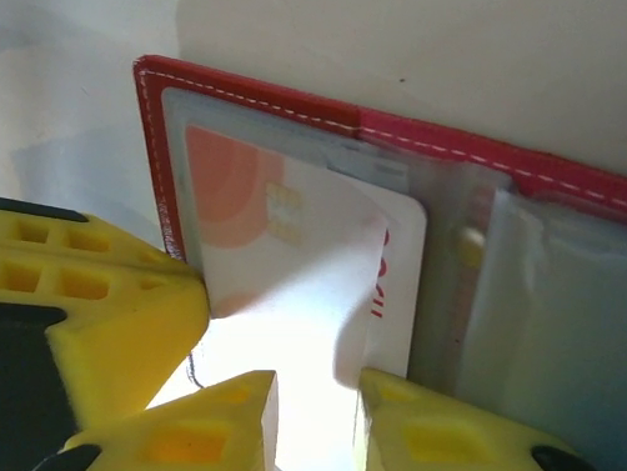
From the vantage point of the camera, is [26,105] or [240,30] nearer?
[240,30]

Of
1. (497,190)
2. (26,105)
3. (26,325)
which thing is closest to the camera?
(497,190)

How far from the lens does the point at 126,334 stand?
0.098m

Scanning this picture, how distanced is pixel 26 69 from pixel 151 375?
117mm

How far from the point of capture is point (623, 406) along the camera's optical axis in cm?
6.3

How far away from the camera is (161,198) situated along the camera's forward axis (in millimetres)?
118

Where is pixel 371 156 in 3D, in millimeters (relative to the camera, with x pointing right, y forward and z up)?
(9, 72, 12)

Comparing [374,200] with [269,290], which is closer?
[374,200]

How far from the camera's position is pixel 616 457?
0.218 ft

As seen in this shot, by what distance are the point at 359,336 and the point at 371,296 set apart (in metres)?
0.010

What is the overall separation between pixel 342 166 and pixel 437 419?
0.040 metres

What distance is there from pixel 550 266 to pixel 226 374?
9.3 centimetres

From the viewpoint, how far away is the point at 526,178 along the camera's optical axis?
6.1 centimetres

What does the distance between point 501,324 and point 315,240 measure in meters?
0.033

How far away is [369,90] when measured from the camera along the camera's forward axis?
73 mm

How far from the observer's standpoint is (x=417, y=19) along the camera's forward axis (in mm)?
64

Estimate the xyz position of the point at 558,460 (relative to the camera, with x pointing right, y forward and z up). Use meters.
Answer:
(0.030, 0.061, -0.028)

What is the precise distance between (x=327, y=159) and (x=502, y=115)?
27mm

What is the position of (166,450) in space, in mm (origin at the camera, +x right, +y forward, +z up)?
(-22, 73, -32)

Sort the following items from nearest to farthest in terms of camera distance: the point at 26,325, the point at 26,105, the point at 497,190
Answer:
the point at 497,190
the point at 26,325
the point at 26,105

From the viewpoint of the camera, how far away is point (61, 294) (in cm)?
10.1

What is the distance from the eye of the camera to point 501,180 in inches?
2.46

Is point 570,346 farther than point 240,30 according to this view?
No
